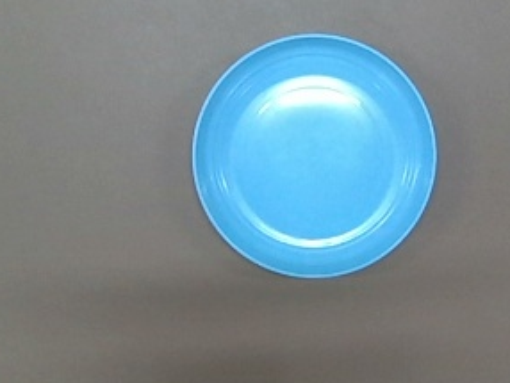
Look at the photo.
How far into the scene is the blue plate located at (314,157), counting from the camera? Approximately 0.576 m
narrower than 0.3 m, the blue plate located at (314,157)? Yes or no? Yes
